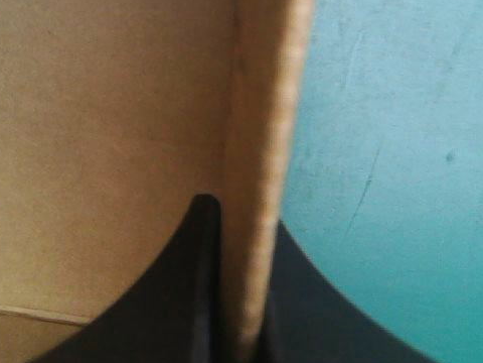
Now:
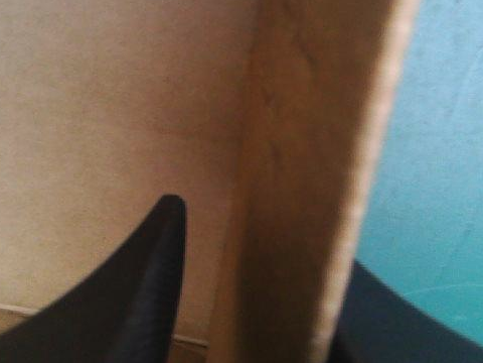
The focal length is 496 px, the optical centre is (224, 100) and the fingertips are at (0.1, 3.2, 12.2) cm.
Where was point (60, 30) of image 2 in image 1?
[54, 47]
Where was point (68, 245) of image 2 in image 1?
[69, 250]
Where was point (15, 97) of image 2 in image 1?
[15, 111]
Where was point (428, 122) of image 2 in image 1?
[327, 94]
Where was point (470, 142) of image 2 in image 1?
[361, 107]
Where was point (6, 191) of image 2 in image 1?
[10, 200]
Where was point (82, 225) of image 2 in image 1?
[81, 231]
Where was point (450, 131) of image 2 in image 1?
[345, 100]
